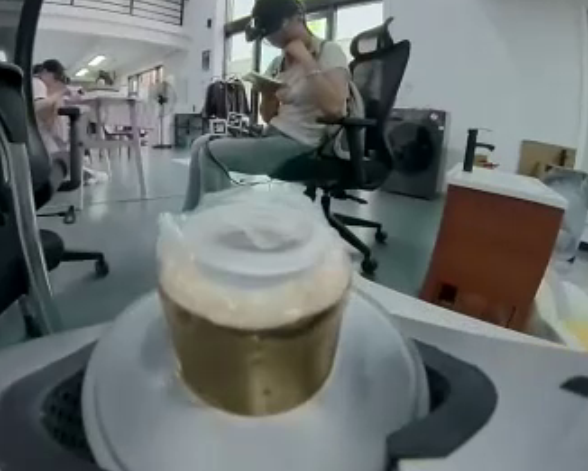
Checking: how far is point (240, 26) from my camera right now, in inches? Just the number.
165.2
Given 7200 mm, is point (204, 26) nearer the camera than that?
Yes.
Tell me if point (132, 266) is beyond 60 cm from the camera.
Yes.
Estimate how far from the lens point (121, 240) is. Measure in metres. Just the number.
1.175
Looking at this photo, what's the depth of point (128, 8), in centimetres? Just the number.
362.5
